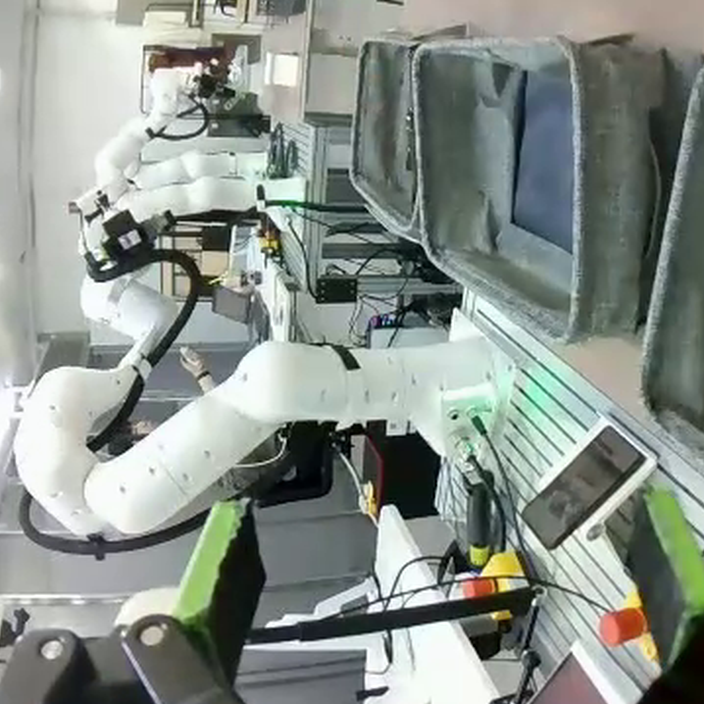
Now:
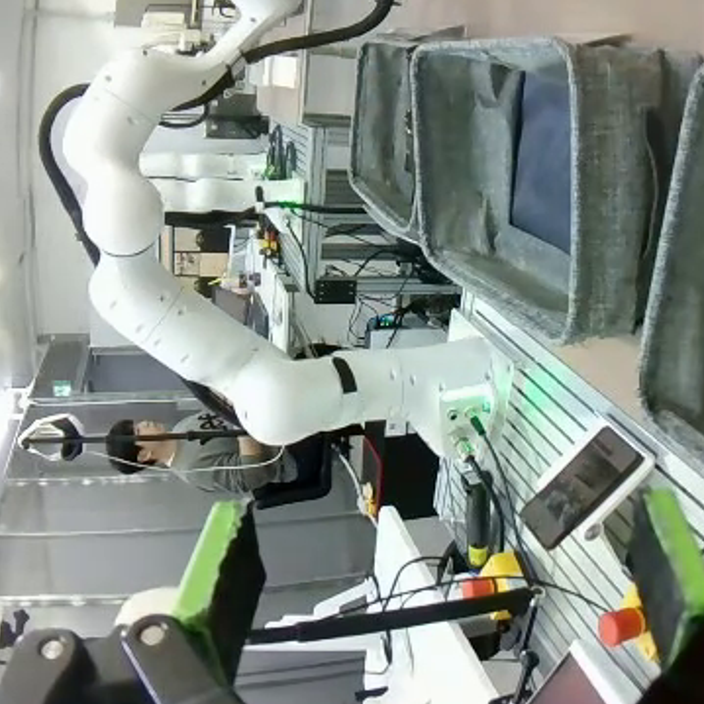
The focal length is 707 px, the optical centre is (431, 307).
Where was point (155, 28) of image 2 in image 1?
[157, 27]
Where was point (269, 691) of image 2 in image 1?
[269, 690]
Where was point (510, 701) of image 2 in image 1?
[511, 701]
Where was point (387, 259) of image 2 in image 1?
[388, 258]
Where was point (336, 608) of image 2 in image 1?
[336, 608]
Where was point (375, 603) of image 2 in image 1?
[376, 602]
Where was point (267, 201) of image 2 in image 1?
[268, 199]
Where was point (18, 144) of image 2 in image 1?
[19, 142]
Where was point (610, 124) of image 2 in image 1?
[613, 123]
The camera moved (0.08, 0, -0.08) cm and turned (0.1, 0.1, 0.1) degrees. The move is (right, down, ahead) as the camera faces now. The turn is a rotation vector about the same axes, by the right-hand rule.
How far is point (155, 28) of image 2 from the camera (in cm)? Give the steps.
Same point in image 1: (157, 27)
Lens distortion: too large to triangulate
Depth by eye: about 484.9 cm
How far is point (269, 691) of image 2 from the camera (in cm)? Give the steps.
Same point in image 1: (269, 690)
Lens distortion: too large to triangulate
Depth by eye: about 291.1 cm
